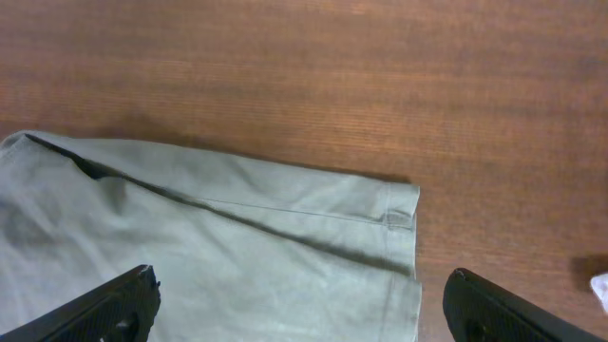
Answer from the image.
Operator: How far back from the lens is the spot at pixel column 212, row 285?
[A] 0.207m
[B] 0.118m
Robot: A
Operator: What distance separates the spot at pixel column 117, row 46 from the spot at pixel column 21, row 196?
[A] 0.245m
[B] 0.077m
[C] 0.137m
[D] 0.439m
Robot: C
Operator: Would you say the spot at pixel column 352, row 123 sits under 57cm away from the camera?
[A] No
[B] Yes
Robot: B
